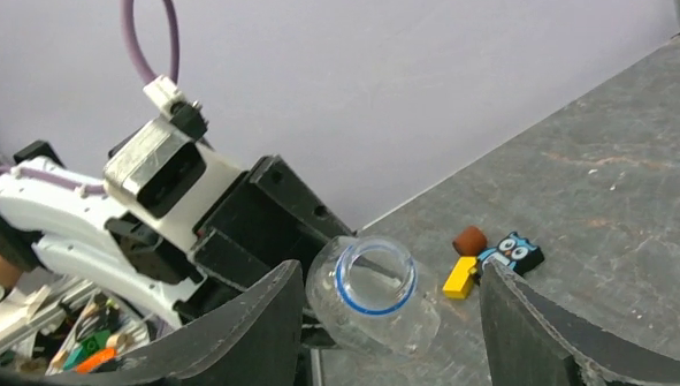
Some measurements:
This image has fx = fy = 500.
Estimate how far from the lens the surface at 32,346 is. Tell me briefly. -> 143.4 centimeters or so.
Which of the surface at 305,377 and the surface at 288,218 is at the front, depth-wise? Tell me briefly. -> The surface at 288,218 is closer.
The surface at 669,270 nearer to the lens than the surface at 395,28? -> Yes.
